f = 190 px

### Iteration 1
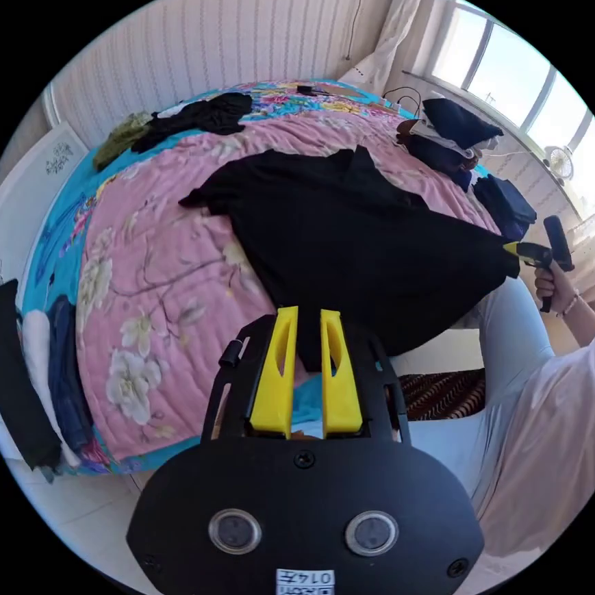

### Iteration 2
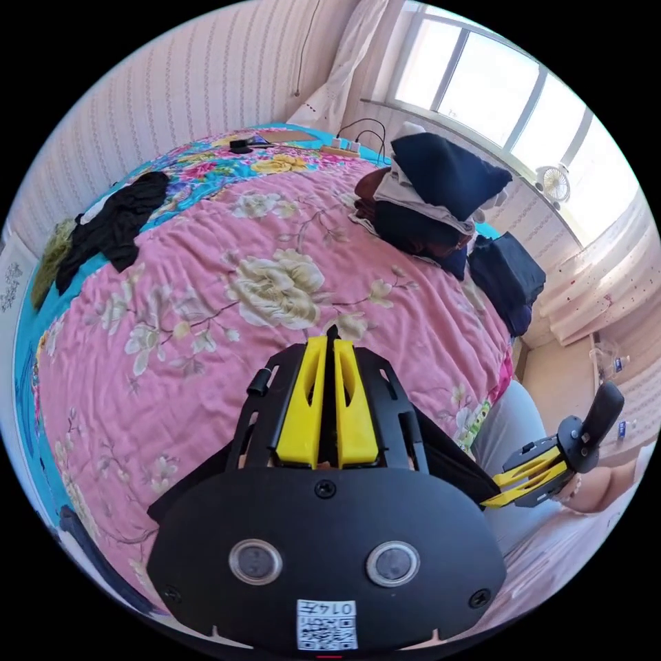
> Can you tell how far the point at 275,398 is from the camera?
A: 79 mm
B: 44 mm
A
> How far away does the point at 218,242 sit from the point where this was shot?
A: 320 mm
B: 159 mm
A
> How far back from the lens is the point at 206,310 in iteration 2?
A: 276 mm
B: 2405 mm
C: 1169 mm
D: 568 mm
A
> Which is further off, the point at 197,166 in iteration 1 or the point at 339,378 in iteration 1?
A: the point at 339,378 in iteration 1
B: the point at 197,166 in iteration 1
B
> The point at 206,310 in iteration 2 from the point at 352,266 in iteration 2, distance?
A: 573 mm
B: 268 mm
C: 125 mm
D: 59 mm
B
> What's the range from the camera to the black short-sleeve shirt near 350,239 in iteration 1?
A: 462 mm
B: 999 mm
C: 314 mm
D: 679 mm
C
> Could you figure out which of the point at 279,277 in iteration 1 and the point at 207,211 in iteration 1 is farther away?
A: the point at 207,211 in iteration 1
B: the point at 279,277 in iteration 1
A
